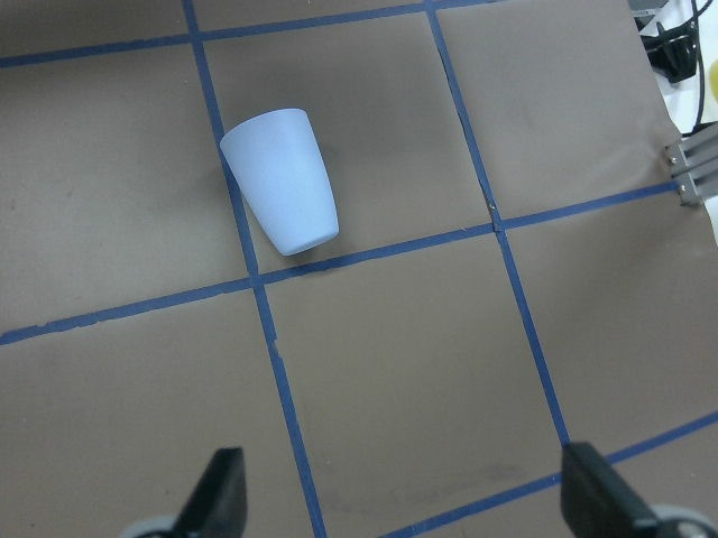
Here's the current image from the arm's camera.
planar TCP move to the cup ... 8.3cm left, then 12.1cm up
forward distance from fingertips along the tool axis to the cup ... 26.1cm
